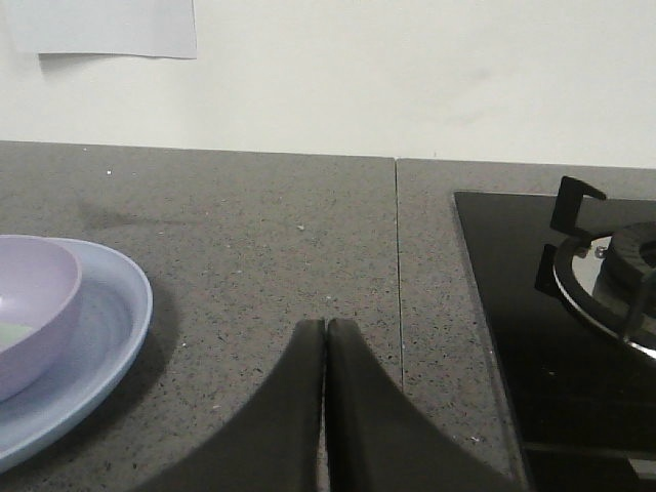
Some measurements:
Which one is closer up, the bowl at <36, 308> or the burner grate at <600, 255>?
bowl
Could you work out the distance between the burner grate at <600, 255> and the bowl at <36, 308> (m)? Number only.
0.433
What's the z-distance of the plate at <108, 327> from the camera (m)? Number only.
0.343
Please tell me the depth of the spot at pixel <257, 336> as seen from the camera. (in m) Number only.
0.347
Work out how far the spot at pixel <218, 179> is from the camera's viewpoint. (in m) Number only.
0.588
